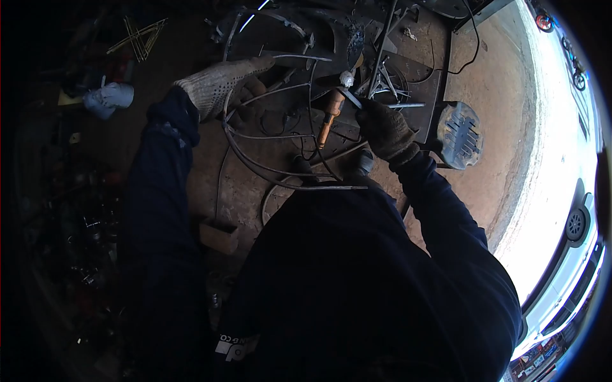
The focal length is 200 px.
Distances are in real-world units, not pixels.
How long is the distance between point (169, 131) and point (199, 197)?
1553 millimetres

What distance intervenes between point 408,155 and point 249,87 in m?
0.295

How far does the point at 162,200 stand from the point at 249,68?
19.8 centimetres

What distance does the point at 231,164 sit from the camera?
1.336m

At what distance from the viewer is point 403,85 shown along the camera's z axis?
0.587 m

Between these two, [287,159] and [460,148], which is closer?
[460,148]

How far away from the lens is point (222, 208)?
1.474 meters

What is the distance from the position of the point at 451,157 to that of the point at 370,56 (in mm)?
563

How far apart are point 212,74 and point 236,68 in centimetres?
3.1

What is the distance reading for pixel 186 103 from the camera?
0.179 meters

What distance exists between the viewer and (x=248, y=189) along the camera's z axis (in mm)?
1387

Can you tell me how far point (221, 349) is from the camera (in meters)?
0.132

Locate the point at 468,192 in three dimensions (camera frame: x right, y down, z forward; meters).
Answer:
(1.291, -0.040, 1.222)

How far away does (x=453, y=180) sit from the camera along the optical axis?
1163mm

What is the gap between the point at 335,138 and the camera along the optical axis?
1.179 meters

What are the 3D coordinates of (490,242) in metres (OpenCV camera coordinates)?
(2.083, 0.523, 1.492)

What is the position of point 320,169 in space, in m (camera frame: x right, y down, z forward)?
(0.067, -0.180, 1.269)

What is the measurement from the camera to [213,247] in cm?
133.9

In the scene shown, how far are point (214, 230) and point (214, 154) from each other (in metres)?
0.584
